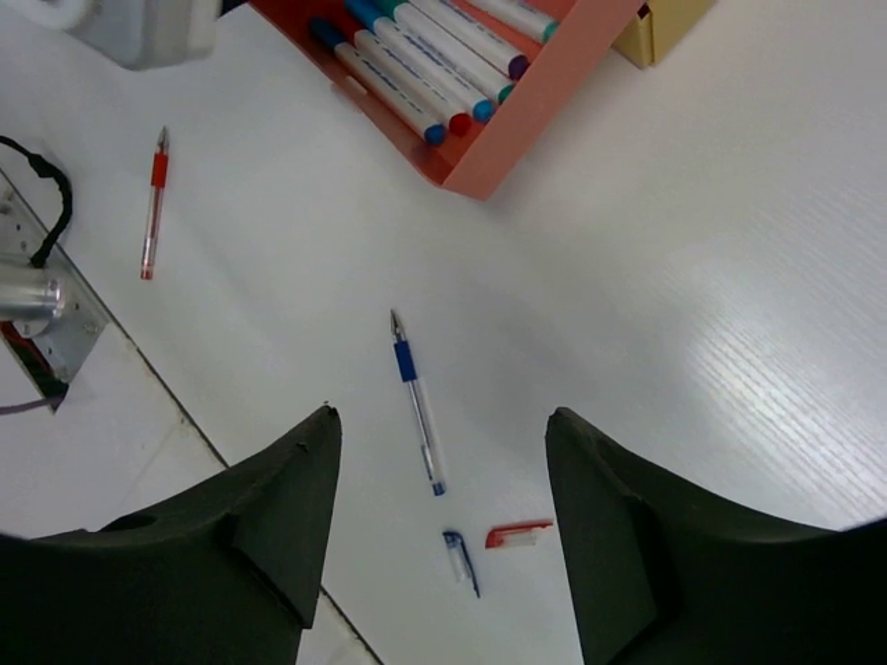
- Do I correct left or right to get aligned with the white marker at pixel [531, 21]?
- To line up with the white marker at pixel [531, 21], the gripper must shift right.
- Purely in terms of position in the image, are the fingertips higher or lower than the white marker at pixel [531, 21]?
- In the image, the fingertips appear lower than the white marker at pixel [531, 21].
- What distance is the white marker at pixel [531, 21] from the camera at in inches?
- Measured from the camera, the white marker at pixel [531, 21] is 11.0 inches away.
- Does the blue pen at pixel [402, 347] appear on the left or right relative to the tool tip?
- Relative to my fingers, the blue pen at pixel [402, 347] is on my left.
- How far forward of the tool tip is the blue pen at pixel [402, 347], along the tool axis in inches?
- The blue pen at pixel [402, 347] lies ahead of the gripper tips, along the gripper axis, by 6.9 inches.
